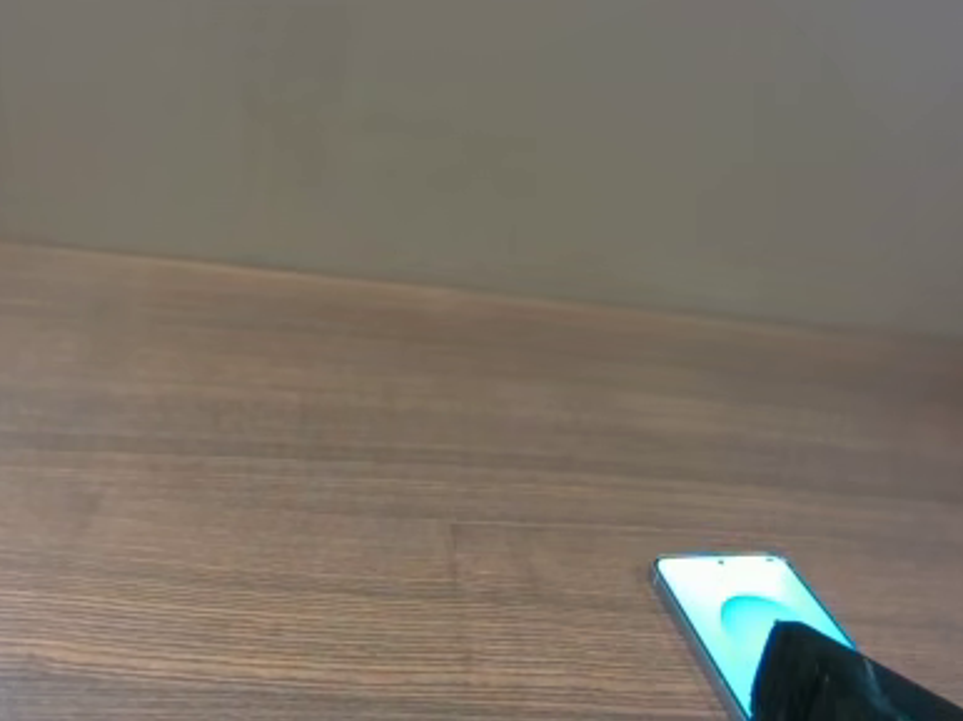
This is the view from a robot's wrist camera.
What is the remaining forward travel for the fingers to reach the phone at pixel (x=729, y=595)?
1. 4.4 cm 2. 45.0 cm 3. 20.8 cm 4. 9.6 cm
3. 20.8 cm

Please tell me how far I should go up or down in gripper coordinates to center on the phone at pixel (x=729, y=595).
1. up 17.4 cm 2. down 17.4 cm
2. down 17.4 cm

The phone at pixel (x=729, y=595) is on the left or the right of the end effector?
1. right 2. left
1. right

